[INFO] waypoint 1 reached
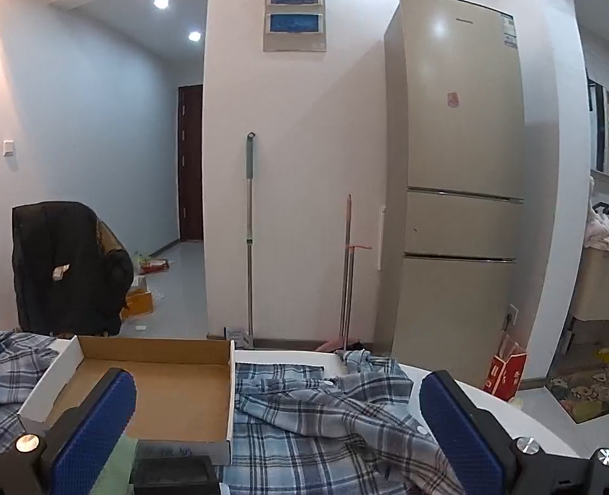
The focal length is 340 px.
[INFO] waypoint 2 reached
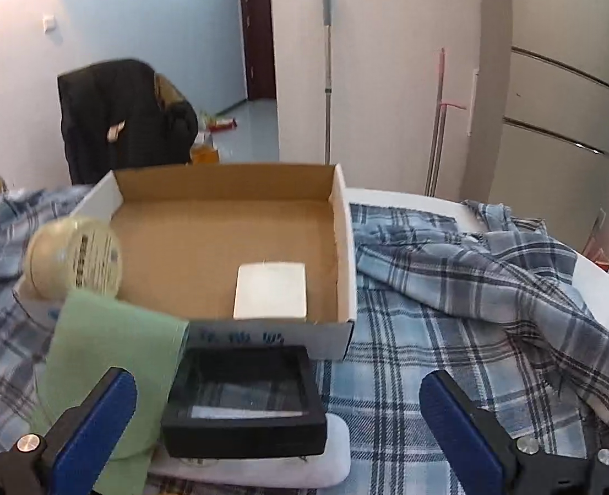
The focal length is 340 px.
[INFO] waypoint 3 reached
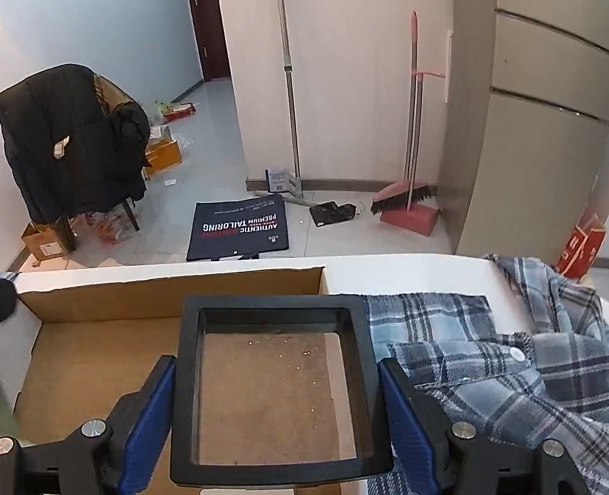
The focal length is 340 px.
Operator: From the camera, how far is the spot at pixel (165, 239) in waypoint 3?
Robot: 147.6 centimetres
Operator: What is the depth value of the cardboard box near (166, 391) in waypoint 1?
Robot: 37.3 centimetres
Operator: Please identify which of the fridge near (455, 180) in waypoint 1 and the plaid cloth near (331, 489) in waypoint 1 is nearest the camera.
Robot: The plaid cloth
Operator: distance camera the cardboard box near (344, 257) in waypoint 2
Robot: 22.2 centimetres
